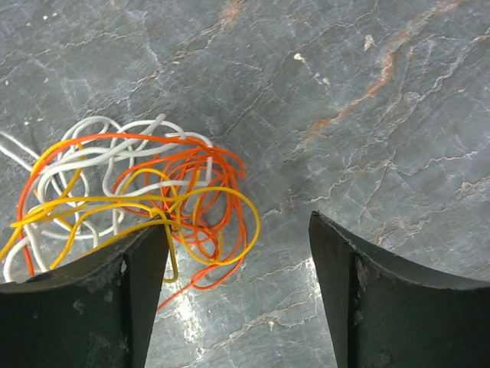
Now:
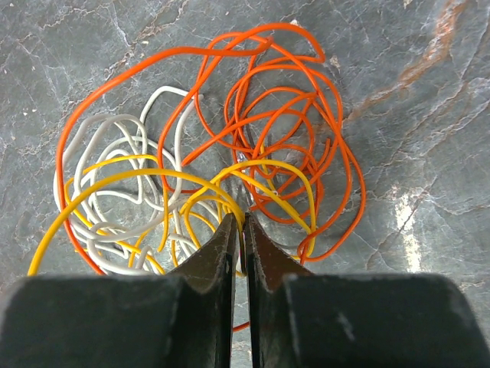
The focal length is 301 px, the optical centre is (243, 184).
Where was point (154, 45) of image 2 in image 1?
[184, 65]
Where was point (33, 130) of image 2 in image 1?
[33, 140]
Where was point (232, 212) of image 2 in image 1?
moved
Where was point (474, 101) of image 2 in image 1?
[408, 105]
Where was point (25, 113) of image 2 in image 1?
[27, 123]
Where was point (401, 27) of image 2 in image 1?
[364, 62]
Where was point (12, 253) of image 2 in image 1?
out of view
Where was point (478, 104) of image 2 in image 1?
[411, 106]
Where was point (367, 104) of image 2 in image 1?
[349, 107]
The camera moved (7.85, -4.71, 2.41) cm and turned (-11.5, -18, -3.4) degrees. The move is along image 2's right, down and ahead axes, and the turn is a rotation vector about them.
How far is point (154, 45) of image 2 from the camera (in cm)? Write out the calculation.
Same point in image 1: (184, 65)
Lens distortion: small
Without the rotation = (184, 65) rotated by (11.5, 18, 3.4) degrees = (288, -12)
Parallax in x = 288 - 154 = 134 px
Pixels from centre = 288 - 243 = 45 px
Depth = (focal length · move right - pixels from centre · move ahead) / parallax = (301 · 7.85 - 45 · 2.41) / 134 = (2362.85 - 108.45) / 134 = 2254.4 / 134 = 16.8 cm
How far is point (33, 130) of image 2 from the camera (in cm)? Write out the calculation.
Same point in image 1: (33, 140)
Lens distortion: small
Without the rotation = (33, 140) rotated by (11.5, 18, 3.4) degrees = (149, 78)
Parallax in x = 149 - 33 = 116 px
Pixels from centre = 149 - 243 = -94 px
Depth = (focal length · move right - pixels from centre · move ahead) / parallax = (301 · 7.85 - (-94) · 2.41) / 116 = (2362.85 - (-226.54)) / 116 = 2589.39 / 116 = 22.3 cm
